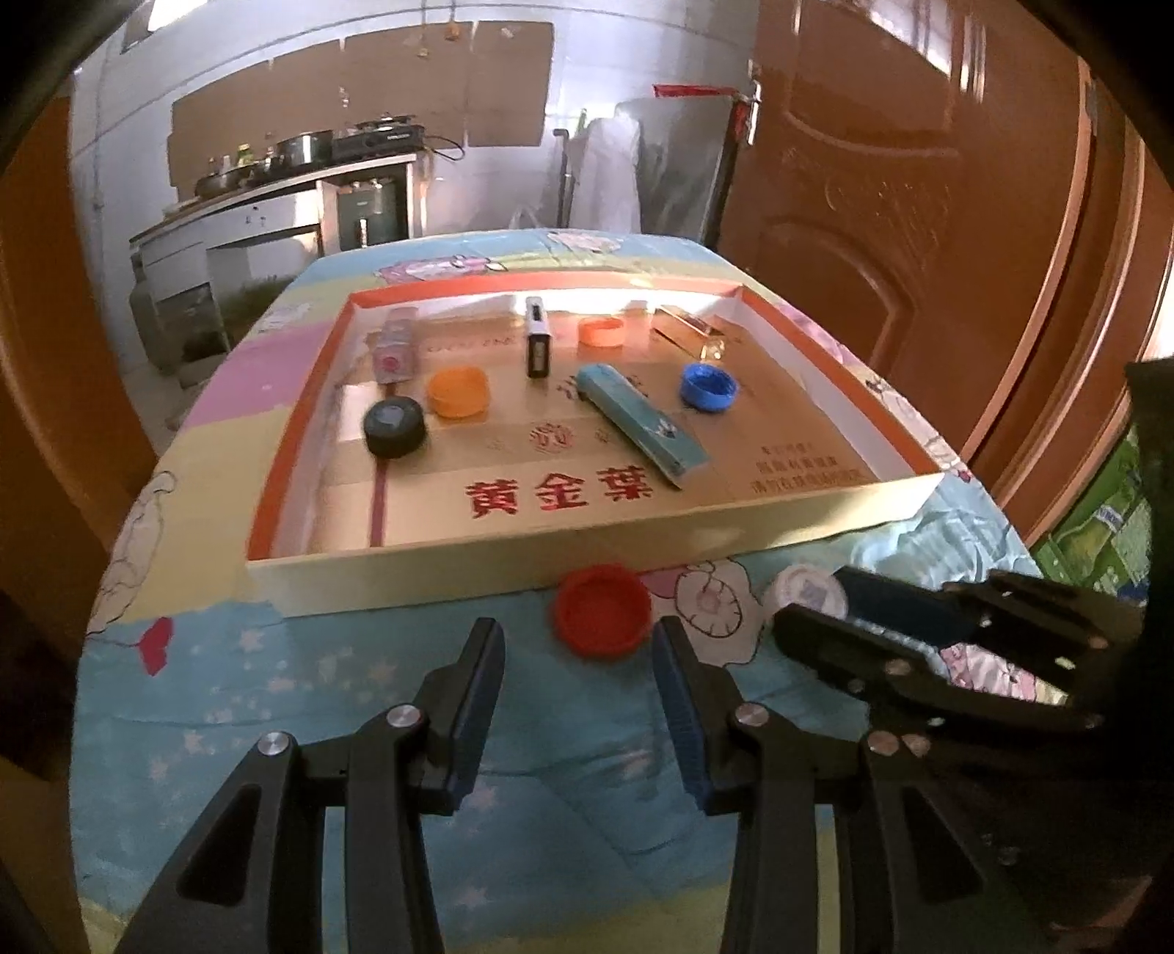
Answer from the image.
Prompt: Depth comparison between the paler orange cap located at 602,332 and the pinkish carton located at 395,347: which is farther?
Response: paler orange cap

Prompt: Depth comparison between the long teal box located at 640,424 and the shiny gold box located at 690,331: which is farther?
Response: shiny gold box

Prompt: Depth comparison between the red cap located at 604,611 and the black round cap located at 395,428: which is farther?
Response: black round cap

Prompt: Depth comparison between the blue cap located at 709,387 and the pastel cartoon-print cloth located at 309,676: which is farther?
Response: blue cap

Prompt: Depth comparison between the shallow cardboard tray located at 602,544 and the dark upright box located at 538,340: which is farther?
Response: dark upright box

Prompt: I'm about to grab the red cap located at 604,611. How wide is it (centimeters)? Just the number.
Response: 3.3

